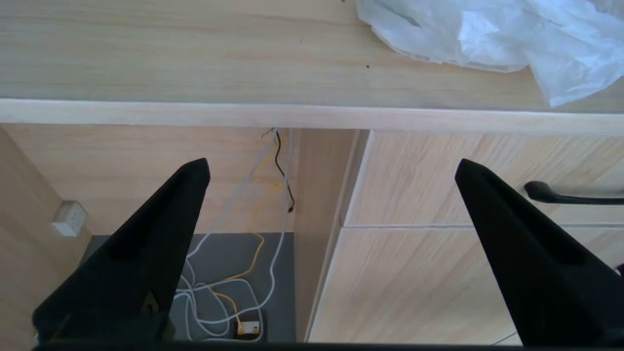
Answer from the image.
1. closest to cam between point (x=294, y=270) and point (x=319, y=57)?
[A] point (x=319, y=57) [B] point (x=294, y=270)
A
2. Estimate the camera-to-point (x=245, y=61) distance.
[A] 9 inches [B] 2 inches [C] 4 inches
A
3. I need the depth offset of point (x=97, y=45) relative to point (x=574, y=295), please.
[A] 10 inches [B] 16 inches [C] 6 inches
C
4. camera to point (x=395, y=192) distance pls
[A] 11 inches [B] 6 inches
A
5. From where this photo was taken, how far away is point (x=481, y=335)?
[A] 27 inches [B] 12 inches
A
